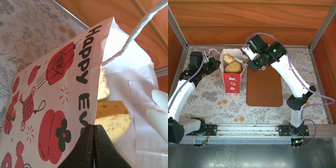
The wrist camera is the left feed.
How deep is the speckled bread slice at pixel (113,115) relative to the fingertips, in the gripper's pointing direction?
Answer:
6.5 cm
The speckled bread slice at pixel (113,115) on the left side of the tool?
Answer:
No
